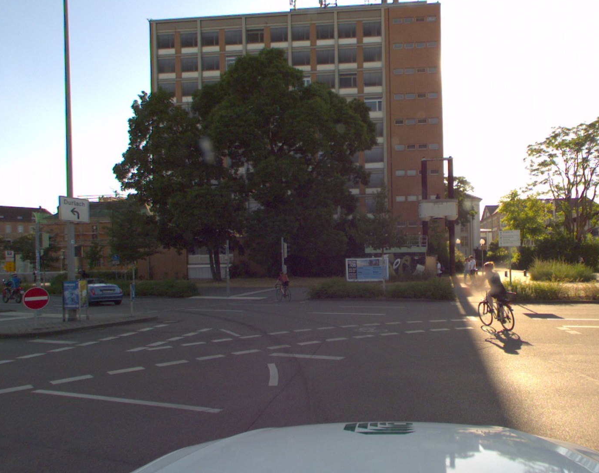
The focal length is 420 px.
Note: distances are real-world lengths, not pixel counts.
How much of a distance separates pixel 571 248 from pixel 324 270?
2854cm

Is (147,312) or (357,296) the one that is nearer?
(147,312)

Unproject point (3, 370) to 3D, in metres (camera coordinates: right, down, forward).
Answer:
(-4.71, 2.20, 7.67)

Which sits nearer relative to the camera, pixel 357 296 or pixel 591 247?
pixel 357 296

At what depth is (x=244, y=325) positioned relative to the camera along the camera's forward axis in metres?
12.6

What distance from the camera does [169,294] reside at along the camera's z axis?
93.6 ft

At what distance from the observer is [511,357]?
6368mm

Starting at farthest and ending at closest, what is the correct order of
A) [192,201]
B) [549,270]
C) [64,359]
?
[192,201], [549,270], [64,359]

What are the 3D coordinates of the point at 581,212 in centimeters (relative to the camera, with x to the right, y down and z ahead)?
(3269, -282, 4432)

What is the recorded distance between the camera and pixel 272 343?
9.38 meters

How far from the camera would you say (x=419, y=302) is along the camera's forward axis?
19.3 m

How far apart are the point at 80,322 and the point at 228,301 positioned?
1029cm

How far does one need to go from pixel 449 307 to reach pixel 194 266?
40066 millimetres

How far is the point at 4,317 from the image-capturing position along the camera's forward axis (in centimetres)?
1816

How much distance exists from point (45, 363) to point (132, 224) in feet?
80.1

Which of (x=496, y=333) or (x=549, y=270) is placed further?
(x=549, y=270)

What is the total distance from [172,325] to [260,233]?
802 inches

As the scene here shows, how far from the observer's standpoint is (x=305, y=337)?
9.95 meters

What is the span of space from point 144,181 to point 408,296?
23.5m

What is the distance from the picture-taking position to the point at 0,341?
11.9 meters

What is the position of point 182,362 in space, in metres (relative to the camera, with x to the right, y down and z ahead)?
(-1.99, 2.20, 7.71)

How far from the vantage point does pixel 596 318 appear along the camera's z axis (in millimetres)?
11200

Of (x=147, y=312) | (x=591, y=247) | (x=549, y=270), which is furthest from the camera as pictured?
(x=591, y=247)
